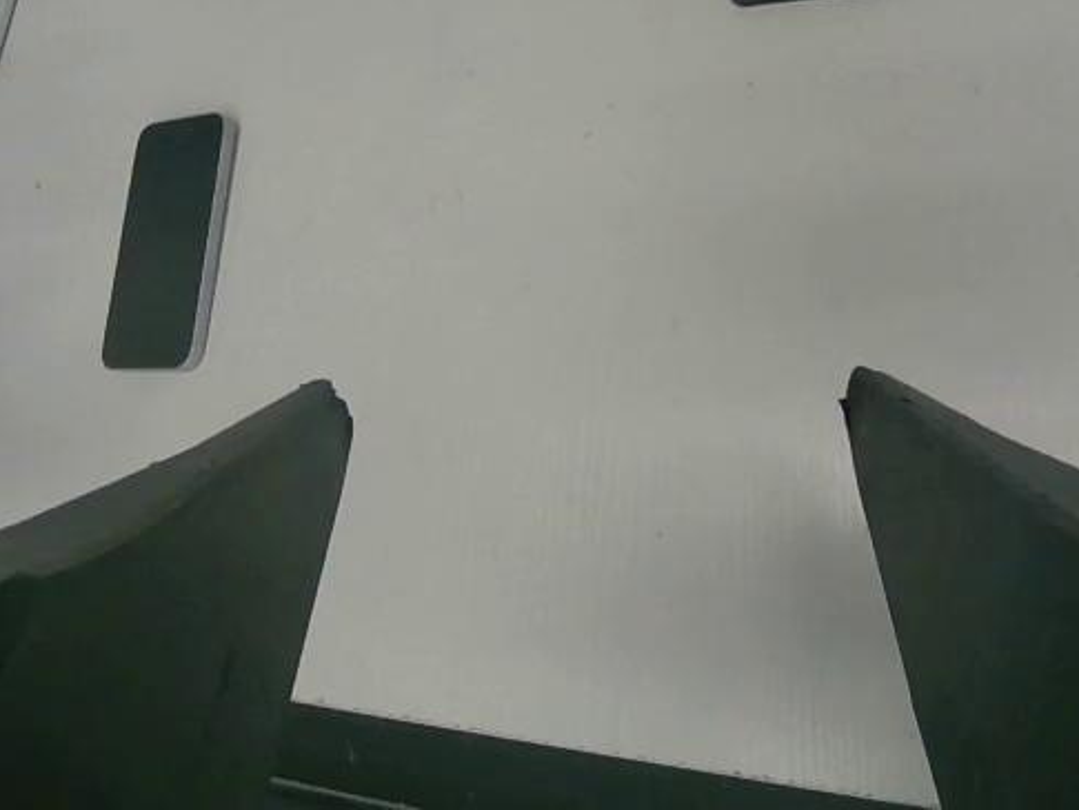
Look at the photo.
Length of the phone near (x=169, y=249), in cm?
=> Approximately 14.4 cm.
